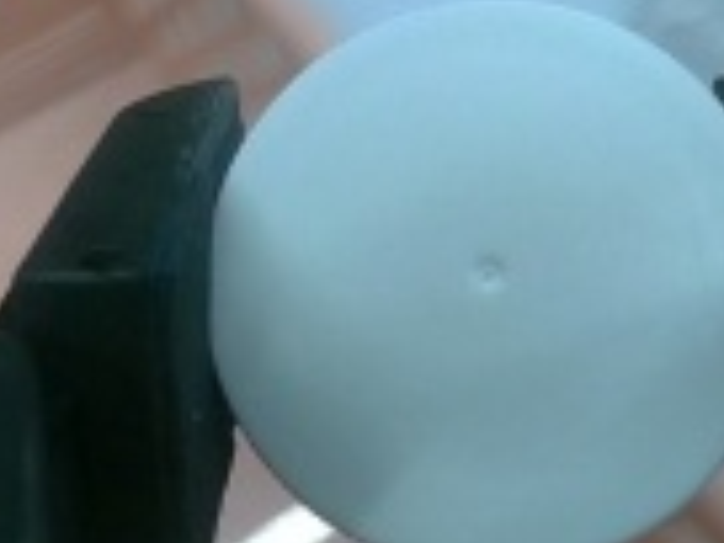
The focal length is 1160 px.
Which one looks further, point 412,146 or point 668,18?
point 668,18

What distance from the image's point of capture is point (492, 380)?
0.253 feet

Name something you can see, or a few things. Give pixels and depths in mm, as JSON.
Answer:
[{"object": "white ball", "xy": [497, 274], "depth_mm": 77}]

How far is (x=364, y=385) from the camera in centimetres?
7.8

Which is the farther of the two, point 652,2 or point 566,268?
point 652,2

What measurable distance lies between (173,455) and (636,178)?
0.117 ft

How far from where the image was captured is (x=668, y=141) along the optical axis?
0.252 feet

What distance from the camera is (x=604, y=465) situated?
0.08 metres

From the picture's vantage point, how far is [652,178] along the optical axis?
77 mm

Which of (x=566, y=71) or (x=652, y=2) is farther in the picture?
(x=652, y=2)

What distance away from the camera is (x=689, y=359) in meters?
0.08

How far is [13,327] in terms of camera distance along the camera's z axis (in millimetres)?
77

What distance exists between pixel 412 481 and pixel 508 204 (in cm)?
2.0

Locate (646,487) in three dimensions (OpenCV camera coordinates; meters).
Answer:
(0.020, 0.015, 0.078)

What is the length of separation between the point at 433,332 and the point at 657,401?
16 mm

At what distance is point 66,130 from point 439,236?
0.22 m

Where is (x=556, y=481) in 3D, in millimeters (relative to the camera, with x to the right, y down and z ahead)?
(13, 14, 78)

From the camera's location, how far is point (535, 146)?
77mm
